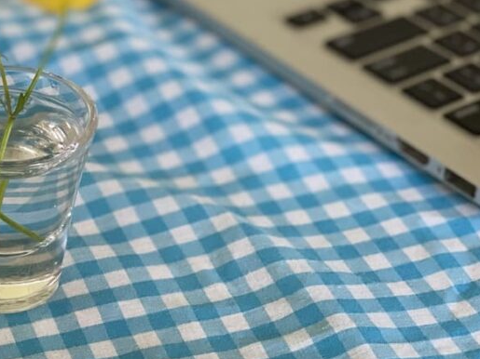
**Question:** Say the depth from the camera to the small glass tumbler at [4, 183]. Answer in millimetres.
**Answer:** 421 mm

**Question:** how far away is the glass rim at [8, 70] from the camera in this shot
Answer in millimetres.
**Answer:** 446 mm

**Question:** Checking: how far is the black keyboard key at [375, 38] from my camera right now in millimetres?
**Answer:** 540 mm

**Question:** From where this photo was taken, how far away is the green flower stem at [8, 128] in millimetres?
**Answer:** 427 mm

